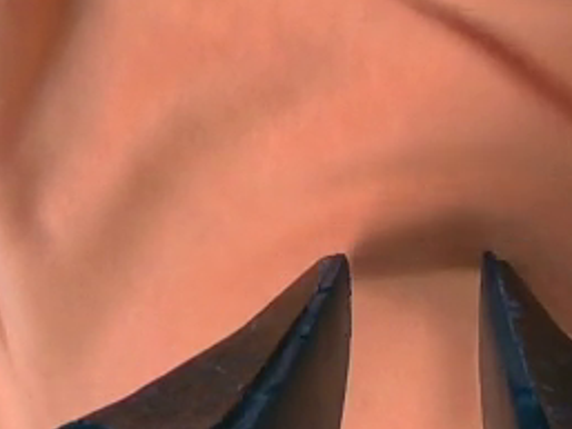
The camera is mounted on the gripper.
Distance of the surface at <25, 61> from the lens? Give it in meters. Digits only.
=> 0.166
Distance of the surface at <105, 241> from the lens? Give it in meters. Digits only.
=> 0.180
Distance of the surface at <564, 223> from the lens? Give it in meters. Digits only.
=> 0.136
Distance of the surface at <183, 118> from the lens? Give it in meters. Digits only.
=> 0.160
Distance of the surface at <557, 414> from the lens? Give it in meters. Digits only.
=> 0.079
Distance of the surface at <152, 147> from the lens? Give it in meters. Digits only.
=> 0.165
